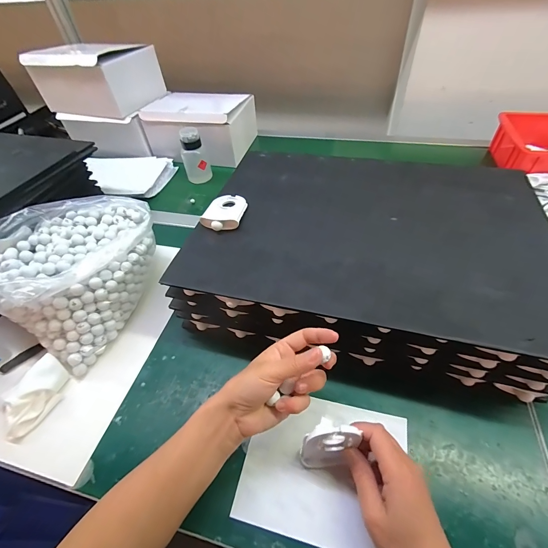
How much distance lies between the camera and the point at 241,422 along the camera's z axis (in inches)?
11.30

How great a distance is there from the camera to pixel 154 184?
716mm

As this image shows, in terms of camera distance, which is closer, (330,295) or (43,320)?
(330,295)

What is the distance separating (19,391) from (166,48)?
1.73 m

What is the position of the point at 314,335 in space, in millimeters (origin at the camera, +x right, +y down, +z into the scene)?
(44, 67, 320)

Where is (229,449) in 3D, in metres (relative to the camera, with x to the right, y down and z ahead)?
(-0.044, 0.171, 0.288)

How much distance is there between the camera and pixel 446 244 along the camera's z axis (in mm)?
380

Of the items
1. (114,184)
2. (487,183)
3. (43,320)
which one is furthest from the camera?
(114,184)

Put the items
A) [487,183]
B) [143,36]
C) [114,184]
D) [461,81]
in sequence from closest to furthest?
[487,183]
[114,184]
[461,81]
[143,36]

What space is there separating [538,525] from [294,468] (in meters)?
0.24

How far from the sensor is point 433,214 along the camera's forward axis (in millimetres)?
427

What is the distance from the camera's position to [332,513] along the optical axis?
0.945 ft

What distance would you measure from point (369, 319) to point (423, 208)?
0.22m

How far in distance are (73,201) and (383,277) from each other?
476 millimetres

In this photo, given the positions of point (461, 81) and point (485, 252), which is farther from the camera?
point (461, 81)

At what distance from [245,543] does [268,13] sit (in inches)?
71.38

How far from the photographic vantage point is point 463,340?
298 mm

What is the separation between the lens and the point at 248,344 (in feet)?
1.38

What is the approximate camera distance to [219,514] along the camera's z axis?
297mm

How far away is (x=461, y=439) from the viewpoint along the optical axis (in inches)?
13.17

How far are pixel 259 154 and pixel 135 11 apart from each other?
1.37 m

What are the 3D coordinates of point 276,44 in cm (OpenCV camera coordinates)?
(1.4, -112.3, 144.4)

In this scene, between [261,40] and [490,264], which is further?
[261,40]
